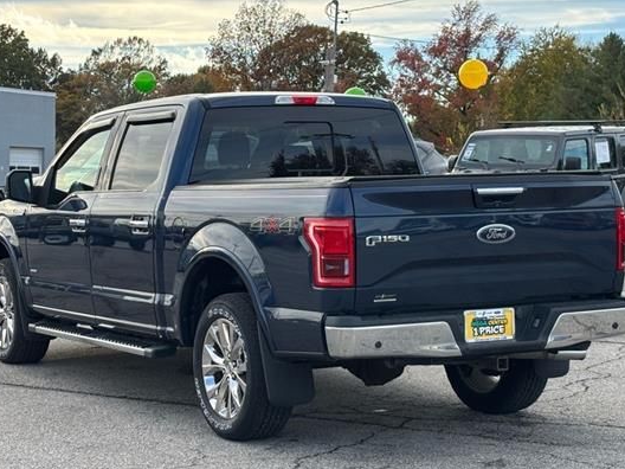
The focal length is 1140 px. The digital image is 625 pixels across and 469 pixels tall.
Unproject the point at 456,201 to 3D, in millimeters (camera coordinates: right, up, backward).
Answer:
(731, 165, -5817)

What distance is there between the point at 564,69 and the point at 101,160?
6274 centimetres

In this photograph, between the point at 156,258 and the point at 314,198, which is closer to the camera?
the point at 314,198

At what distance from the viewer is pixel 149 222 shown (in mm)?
6993

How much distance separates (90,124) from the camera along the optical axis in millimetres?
8368

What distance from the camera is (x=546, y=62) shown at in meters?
71.3

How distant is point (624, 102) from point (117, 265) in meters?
48.4

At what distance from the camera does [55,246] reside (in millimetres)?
8148

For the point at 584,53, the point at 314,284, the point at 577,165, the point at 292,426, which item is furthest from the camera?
the point at 584,53

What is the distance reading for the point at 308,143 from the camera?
7.51m

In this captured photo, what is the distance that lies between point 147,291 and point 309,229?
70.0 inches

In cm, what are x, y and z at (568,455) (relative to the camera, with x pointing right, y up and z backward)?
(133, -115, -595)

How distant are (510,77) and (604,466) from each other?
62.1 meters

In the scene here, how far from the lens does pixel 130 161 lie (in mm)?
7609

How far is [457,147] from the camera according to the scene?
52630mm

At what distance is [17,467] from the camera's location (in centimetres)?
585

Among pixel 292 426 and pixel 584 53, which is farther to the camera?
pixel 584 53

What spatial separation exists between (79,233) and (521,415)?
3.16 m

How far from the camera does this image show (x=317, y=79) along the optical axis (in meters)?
68.2

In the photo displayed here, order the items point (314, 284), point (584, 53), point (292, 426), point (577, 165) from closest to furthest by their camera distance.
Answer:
1. point (314, 284)
2. point (292, 426)
3. point (577, 165)
4. point (584, 53)

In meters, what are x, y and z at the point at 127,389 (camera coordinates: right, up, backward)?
(-1.30, -1.09, -8.02)

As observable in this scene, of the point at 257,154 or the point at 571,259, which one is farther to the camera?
the point at 257,154

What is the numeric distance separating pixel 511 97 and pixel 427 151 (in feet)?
160
